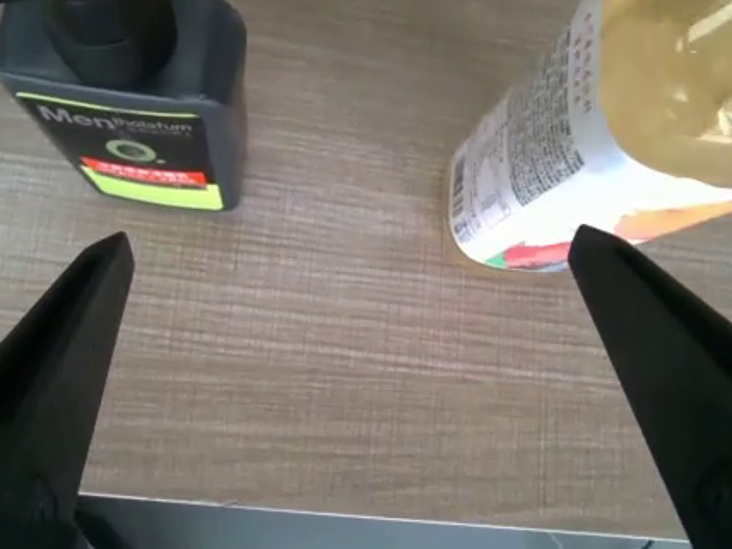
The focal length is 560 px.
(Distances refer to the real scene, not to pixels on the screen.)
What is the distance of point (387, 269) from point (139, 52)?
141mm

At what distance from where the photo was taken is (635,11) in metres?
0.137

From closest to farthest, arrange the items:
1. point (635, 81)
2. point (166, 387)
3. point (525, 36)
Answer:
point (635, 81)
point (166, 387)
point (525, 36)

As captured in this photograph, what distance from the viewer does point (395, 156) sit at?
261 mm

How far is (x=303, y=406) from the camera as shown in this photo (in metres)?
0.218

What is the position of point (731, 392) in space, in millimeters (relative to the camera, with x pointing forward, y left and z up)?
(87, -53, -17)

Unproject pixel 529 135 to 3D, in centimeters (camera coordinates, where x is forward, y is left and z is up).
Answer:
(18.1, -5.0, 4.4)

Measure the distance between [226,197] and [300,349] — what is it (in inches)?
2.69

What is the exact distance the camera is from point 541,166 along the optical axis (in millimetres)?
176

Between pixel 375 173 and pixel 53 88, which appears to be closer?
pixel 53 88

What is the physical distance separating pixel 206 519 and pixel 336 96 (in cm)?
19.1

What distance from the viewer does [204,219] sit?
23.2 centimetres

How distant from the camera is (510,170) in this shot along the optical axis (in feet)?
0.634

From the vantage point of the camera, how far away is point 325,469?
213mm

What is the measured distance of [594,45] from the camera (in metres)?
0.148

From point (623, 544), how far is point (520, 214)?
149 mm

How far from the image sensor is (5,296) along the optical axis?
20.4cm

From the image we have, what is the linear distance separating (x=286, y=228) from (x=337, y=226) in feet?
0.075

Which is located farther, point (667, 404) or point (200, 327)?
point (200, 327)

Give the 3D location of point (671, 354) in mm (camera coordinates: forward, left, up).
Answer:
(99, -51, -14)

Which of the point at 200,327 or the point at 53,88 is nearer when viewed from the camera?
the point at 53,88

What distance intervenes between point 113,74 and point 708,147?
14.5 cm

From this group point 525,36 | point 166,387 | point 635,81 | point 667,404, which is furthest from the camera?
point 525,36
